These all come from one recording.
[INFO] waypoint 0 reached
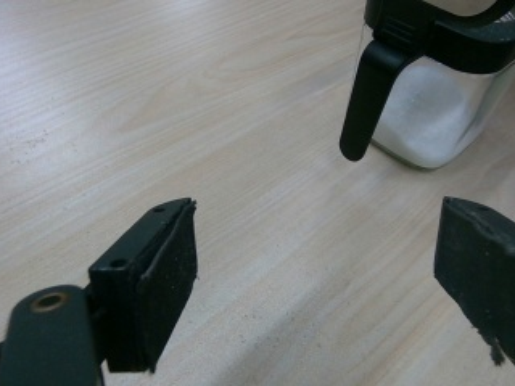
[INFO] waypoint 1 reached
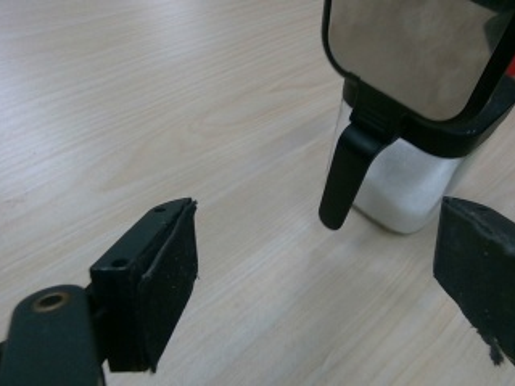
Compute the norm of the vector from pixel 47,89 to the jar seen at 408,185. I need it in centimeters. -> Roughly 28.5 centimeters
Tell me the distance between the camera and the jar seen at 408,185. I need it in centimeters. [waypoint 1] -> Roughly 18.5 centimeters
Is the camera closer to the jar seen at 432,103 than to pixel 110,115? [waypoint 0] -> Yes
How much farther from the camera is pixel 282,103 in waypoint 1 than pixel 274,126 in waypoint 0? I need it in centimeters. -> 6.5 centimeters
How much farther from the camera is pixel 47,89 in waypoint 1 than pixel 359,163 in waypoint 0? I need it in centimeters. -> 9.3 centimeters
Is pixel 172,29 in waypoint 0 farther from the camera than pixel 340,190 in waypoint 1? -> Yes
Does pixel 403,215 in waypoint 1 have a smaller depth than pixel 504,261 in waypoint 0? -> No
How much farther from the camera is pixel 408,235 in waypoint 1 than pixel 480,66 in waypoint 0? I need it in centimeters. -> 6.7 centimeters
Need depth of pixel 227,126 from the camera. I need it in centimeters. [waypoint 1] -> Roughly 26.9 centimeters
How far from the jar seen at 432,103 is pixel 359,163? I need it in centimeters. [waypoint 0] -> Roughly 5.1 centimeters
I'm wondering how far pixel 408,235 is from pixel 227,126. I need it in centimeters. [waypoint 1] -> Roughly 15.1 centimeters
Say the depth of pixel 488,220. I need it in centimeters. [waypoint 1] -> Roughly 7.8 centimeters
